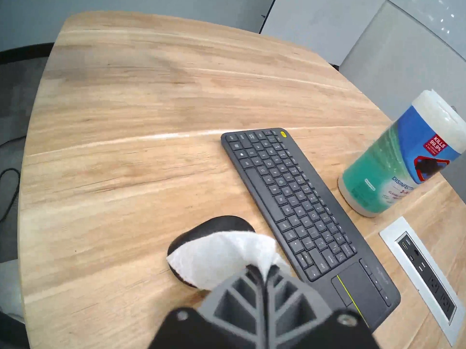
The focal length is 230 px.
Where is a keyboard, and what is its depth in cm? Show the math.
Pixel: (327, 252)
Endpoints: (247, 131), (377, 327)
Apparent size = √((377 - 247)² + (327 - 131)²) = 235 px
Physical size ≈ 34.5 cm
Distance = focal length × physical size / apparent size = 230 × 34.5 / 235 = 33.8 cm
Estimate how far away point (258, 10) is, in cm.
180.1
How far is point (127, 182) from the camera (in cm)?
26.4
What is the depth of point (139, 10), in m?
1.365
